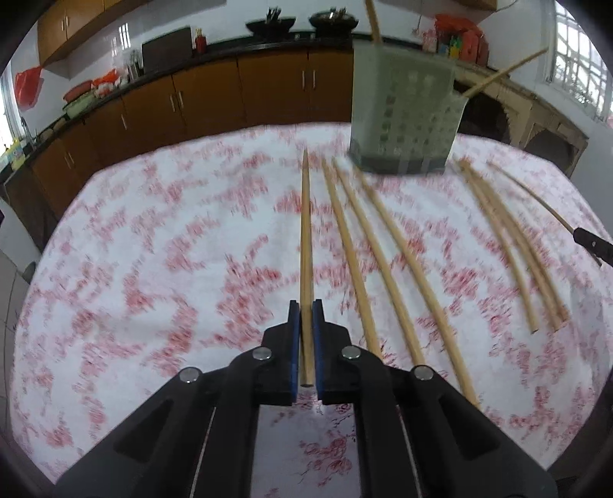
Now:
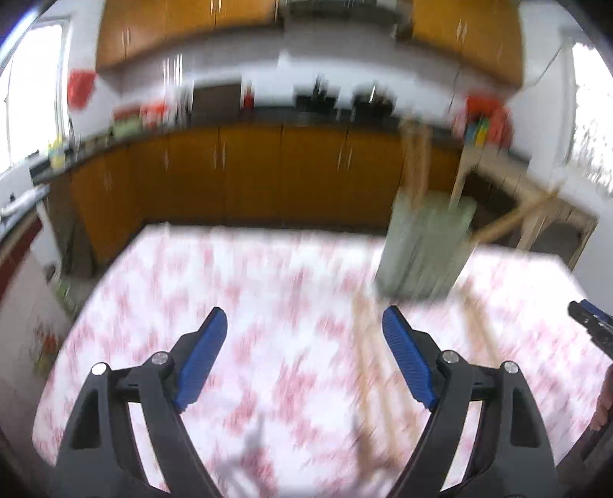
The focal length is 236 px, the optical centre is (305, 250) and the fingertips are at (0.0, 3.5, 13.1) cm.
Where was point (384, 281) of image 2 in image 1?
[361, 146]
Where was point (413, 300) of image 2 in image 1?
[402, 175]
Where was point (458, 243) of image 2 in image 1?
[442, 94]
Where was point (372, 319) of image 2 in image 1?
[352, 190]
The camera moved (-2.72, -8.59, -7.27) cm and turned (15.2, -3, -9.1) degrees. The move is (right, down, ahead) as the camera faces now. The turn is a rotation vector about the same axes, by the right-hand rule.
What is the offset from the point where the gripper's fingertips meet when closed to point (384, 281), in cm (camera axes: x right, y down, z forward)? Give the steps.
Match in image 1: (361, 146)
Lens distortion: too large to triangulate
Estimated depth ~ 32.2 cm
Right of the camera ~ 11.3 cm
Down from the camera ~ 4.5 cm
From the fingertips = (right, down, depth) - fingertips = (11.3, 4.5, 32.2) - (0.0, 3.5, 13.1) = (11.3, 1.0, 19.1) cm
Would the fingertips close on that exact spot? no
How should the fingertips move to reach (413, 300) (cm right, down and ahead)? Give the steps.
Match in image 1: (402, 175)
Lens distortion: too large to triangulate
Estimated depth ~ 31.9 cm
Right of the camera ~ 16.1 cm
Down from the camera ~ 7.6 cm
From the fingertips = (right, down, depth) - fingertips = (16.1, 7.6, 31.9) - (0.0, 3.5, 13.1) = (16.1, 4.1, 18.8) cm
Would the fingertips close on that exact spot? no
